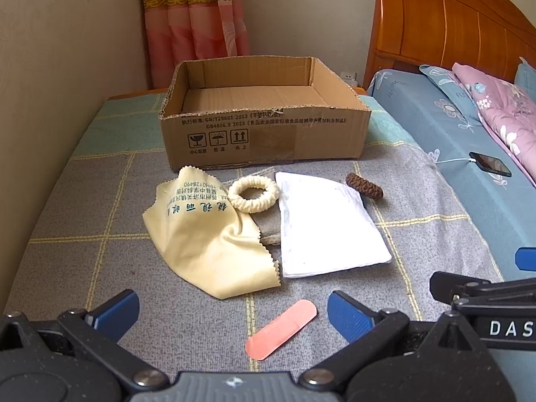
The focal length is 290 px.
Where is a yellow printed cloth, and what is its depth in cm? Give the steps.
Position in the image: (208, 242)
Endpoints: (172, 269), (248, 214)
Apparent span = √((248 − 172)² + (269 − 214)²) = 94 px
Actual span ≈ 8.6 cm
Depth = focal length × actual span ÷ apparent span = 290 × 8.6 ÷ 94 = 26.5 cm
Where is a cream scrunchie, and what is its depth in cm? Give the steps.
Position in the image: (268, 199)
Endpoints: (228, 194), (279, 194)
Apparent span = 279 − 228 = 51 px
Actual span ≈ 4.8 cm
Depth = focal length × actual span ÷ apparent span = 290 × 4.8 ÷ 51 = 27.3 cm
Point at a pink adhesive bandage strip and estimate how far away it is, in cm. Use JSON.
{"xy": [274, 333], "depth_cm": 21.3}
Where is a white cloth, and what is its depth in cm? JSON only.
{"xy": [328, 232], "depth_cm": 25.2}
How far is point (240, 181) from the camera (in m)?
0.275
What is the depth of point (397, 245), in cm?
26.8
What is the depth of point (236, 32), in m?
0.854
